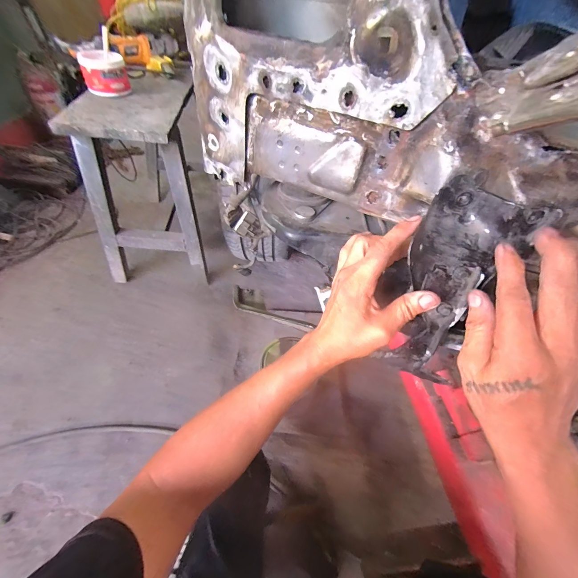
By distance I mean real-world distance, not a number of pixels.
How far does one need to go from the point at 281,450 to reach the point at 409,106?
0.84 m

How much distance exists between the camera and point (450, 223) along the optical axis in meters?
0.26

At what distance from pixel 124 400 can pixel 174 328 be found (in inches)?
10.95

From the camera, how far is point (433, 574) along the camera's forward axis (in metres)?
0.45

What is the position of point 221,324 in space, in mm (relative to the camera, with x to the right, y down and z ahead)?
(-252, 135, 1035)

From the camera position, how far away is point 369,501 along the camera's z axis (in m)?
0.77

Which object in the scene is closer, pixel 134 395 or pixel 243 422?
pixel 243 422

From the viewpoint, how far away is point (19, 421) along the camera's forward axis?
778 mm

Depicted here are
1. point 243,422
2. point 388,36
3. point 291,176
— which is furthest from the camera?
point 291,176

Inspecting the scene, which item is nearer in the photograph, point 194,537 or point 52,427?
point 194,537

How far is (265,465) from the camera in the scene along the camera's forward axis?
1.955 feet

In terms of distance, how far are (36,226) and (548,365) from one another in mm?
1756

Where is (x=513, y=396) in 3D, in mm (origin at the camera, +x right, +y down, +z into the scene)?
(165, 79, 202)

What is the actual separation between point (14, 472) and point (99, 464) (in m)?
0.21

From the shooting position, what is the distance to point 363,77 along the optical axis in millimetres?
234

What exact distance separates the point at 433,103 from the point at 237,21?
0.31 m

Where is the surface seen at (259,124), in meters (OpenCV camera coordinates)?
(-0.033, -0.185, 0.310)

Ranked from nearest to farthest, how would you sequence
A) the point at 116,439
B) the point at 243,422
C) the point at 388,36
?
the point at 388,36 < the point at 243,422 < the point at 116,439

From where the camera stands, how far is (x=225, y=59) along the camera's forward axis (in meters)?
0.28

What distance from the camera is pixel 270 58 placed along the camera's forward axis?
260 millimetres

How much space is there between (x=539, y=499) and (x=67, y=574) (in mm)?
367

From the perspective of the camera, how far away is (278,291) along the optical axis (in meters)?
1.14

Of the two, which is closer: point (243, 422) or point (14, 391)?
point (243, 422)
